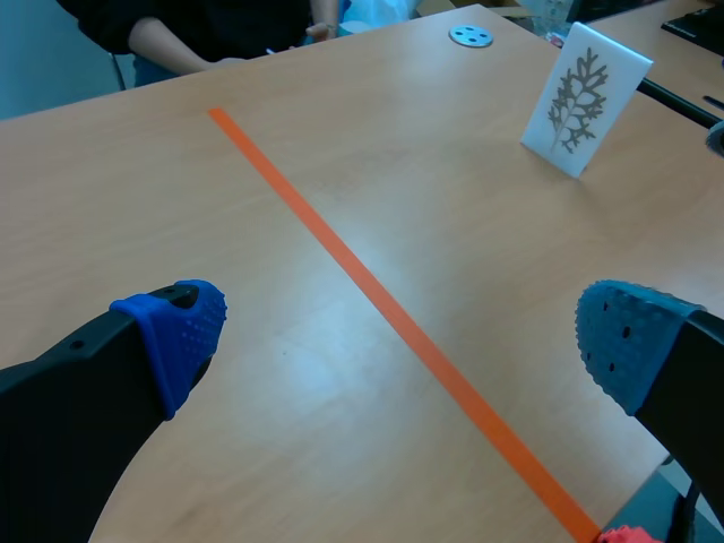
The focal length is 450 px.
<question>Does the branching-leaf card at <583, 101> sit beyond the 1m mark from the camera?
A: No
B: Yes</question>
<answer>A: No</answer>
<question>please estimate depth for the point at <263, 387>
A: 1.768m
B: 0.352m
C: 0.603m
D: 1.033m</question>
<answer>B: 0.352m</answer>
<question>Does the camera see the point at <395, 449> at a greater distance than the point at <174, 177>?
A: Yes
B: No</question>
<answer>B: No</answer>
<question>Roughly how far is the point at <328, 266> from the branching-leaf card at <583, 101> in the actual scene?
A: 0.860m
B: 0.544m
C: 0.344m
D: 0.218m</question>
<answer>C: 0.344m</answer>
